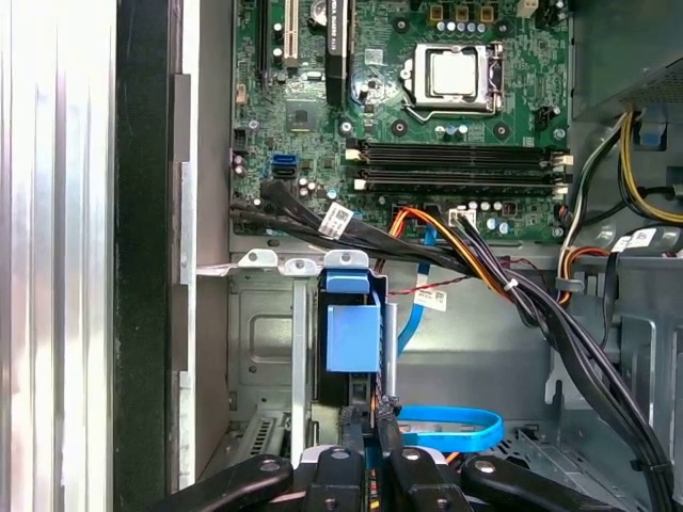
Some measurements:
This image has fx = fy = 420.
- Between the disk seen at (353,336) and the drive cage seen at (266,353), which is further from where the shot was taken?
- The drive cage
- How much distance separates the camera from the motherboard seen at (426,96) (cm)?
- Around 30.0 centimeters
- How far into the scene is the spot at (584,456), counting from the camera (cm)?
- Around 28.6 centimeters
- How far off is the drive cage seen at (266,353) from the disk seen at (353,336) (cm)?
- Around 16.9 centimeters
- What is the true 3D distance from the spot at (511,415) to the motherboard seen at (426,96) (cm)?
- Around 25.0 centimeters
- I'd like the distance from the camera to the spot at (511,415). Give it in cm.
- Around 32.8 centimeters
